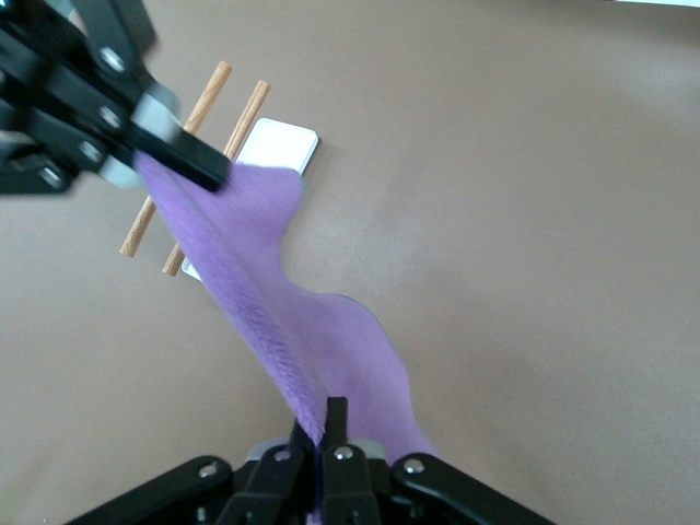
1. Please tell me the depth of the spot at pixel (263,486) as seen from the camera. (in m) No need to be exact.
0.10 meters
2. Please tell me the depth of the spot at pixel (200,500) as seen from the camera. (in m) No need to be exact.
0.10 meters
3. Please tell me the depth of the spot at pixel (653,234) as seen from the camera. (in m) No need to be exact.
0.38 meters
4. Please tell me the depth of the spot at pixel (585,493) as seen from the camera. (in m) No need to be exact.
0.35 meters
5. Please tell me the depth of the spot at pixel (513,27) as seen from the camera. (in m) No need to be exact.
0.49 meters
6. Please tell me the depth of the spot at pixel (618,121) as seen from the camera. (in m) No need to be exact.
0.42 meters
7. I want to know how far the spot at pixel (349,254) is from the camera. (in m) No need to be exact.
0.48 meters
